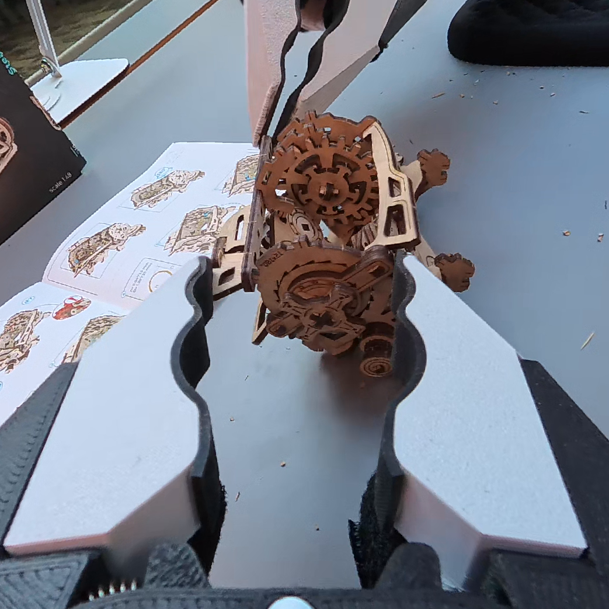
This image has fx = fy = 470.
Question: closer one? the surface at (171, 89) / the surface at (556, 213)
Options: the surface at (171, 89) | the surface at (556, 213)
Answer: the surface at (556, 213)

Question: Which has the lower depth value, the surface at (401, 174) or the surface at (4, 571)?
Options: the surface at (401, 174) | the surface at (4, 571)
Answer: the surface at (4, 571)

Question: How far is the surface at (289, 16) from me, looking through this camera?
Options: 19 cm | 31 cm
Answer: 19 cm

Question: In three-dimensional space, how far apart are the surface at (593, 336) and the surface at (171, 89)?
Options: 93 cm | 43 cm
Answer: 43 cm

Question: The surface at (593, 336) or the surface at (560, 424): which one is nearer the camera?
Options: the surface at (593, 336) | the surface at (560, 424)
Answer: the surface at (560, 424)

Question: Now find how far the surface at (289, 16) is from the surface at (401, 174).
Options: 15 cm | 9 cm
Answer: 9 cm

